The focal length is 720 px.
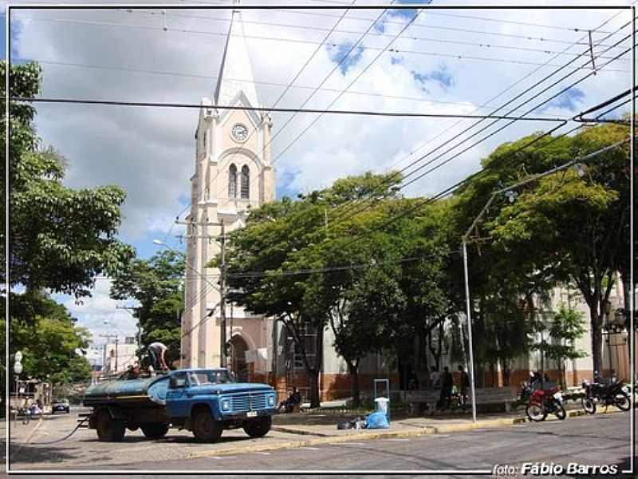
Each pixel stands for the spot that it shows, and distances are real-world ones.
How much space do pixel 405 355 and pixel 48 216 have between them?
19.8 meters

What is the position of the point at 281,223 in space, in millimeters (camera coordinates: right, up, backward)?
(-1956, 862, -38156)

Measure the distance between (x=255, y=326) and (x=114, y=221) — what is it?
130ft

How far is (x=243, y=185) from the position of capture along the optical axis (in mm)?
49062

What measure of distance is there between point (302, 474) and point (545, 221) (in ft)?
47.3

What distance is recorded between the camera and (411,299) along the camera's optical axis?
26109mm

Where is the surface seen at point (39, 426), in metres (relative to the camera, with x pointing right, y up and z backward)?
(-10.90, -7.29, -28.22)

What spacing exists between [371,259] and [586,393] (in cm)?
868

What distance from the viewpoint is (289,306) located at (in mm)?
36750

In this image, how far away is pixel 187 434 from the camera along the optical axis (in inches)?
854

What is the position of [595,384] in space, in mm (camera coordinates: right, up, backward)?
(8546, -4476, -22375)

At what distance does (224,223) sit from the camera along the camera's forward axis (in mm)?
41156

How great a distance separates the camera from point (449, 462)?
1141 cm

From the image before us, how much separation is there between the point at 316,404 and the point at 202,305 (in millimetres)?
18633

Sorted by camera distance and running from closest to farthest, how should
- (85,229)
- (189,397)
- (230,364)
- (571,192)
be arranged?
(85,229), (189,397), (571,192), (230,364)

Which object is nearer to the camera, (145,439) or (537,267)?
(145,439)

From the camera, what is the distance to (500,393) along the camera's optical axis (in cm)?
2538

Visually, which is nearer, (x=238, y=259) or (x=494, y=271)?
(x=494, y=271)

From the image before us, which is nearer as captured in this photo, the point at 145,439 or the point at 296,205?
the point at 145,439

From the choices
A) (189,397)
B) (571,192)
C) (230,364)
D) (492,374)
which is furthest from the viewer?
(230,364)

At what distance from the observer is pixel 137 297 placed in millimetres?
24875

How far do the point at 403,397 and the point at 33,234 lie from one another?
720 inches

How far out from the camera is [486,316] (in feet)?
101
